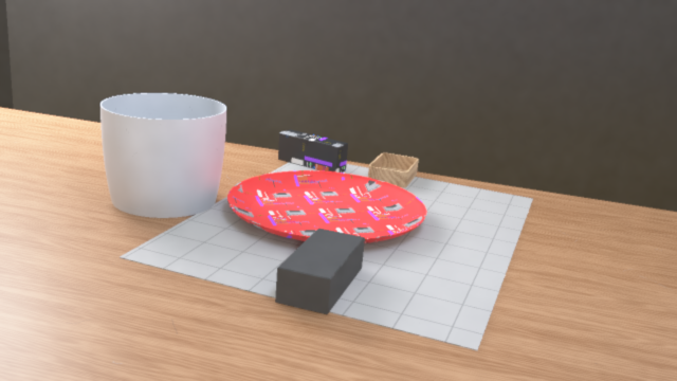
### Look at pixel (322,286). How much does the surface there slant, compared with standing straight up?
0°

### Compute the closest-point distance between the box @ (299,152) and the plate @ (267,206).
1.6 inches

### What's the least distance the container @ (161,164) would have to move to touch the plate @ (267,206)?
0.5 inches

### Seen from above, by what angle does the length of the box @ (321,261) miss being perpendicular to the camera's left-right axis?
17°

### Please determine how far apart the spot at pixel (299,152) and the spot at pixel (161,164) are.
10.3 inches

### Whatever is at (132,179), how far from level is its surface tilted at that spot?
84°

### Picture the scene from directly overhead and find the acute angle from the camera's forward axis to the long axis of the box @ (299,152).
59°

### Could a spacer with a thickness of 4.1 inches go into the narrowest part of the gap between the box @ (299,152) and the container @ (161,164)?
yep

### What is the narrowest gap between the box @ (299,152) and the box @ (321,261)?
10.2 inches

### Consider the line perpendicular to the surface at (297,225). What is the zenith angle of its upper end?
0°

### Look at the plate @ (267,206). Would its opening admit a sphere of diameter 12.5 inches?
nope

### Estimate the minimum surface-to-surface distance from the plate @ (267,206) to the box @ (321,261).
0.4 inches

